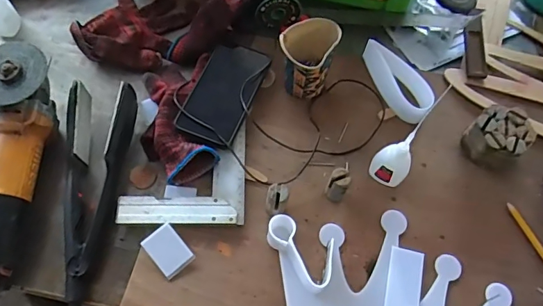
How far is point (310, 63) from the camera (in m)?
0.568
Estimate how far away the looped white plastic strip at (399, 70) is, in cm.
62.4
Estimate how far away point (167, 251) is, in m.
0.517
